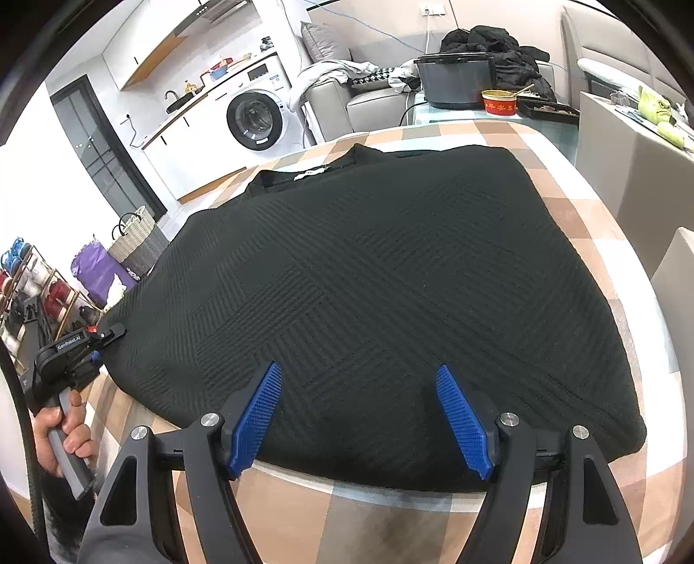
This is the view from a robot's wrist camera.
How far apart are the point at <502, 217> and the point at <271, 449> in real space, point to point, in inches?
About 8.9 inches.

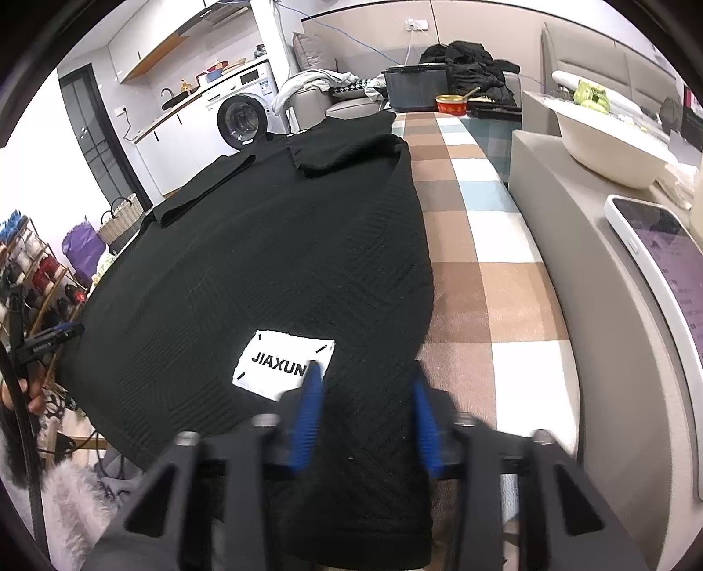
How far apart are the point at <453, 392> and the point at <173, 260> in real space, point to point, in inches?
About 13.6 inches.

